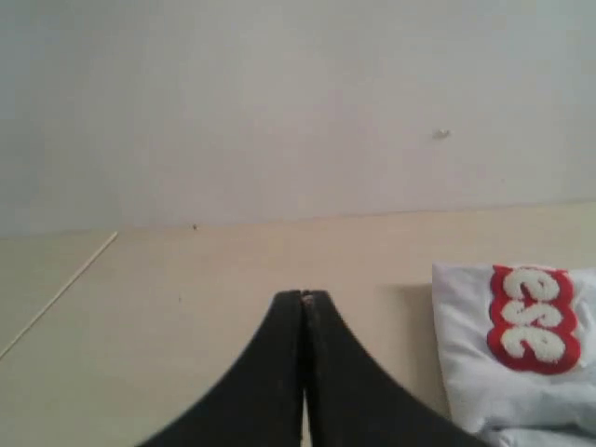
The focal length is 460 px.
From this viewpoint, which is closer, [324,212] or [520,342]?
[520,342]

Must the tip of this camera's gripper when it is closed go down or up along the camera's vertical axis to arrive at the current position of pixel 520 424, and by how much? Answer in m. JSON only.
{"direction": "down", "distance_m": 0.120}

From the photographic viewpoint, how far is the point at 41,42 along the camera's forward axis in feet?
2.07

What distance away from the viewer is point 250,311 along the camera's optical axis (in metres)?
0.51

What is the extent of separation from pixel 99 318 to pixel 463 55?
56.0cm

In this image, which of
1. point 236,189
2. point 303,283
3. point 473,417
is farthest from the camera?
point 236,189

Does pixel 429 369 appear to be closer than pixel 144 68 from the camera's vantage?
Yes

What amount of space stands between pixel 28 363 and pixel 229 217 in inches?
13.38

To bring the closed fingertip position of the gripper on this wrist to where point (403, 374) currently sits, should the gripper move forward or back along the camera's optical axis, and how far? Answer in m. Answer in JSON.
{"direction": "forward", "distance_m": 0.280}

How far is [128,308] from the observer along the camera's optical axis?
545mm

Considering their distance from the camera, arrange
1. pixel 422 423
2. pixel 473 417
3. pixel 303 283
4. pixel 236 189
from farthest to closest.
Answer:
pixel 236 189
pixel 303 283
pixel 473 417
pixel 422 423

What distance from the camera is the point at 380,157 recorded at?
2.228 ft

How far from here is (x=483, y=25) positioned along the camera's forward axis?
59.2 cm

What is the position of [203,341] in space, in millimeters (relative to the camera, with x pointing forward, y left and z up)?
(472, 95, -142)

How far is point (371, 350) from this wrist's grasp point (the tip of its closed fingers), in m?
0.34

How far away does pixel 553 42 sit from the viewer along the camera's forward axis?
1.952 ft

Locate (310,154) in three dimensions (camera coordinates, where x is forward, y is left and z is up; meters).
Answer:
(0.680, -0.021, 0.072)

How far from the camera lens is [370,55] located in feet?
2.02

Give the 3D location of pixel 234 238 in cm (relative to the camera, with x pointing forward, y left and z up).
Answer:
(68.9, 9.4, -5.4)

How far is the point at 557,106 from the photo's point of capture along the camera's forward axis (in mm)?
631

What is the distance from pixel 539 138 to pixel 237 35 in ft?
1.46

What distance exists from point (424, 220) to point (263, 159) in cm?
25.7

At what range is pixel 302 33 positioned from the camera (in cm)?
60.9

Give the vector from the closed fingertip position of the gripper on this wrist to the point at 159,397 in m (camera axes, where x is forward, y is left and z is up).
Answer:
(0.287, 0.122, -0.139)

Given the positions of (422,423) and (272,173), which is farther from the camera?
(272,173)

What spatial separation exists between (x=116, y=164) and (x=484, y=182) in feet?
1.82

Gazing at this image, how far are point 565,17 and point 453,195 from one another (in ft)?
0.88
